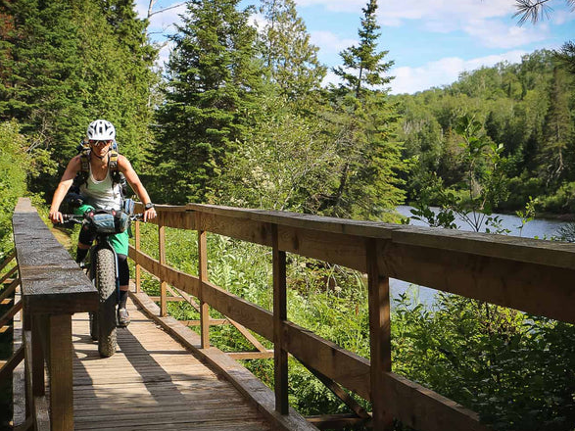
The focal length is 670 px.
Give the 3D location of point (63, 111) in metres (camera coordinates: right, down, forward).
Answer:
(-10.55, -4.91, 31.03)

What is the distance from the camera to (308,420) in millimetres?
3970

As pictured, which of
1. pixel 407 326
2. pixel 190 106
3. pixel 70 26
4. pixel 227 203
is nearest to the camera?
pixel 407 326

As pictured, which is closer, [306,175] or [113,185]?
[113,185]

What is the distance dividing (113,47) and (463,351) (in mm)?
36727

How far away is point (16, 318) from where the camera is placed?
7269mm

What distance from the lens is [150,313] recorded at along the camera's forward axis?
7.35m

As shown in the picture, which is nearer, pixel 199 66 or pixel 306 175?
pixel 306 175

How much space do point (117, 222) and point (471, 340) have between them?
2900 millimetres

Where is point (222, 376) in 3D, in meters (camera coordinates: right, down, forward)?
(-0.46, 1.15, 4.80)

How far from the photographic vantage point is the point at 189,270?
438 inches

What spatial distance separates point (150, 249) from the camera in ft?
46.2

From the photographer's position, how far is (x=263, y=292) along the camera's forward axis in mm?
10079

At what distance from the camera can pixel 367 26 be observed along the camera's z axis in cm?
3283

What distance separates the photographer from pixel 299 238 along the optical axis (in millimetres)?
3506

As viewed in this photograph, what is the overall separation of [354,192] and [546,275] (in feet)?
94.8

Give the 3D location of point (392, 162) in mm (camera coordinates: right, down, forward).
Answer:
(5064, -2593, 32963)

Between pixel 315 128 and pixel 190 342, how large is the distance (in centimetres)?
1954

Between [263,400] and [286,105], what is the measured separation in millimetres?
30540

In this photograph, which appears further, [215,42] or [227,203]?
[215,42]

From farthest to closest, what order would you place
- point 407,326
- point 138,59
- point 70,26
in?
point 138,59 > point 70,26 > point 407,326

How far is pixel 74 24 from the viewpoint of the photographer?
3336cm

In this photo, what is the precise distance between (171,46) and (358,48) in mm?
18394
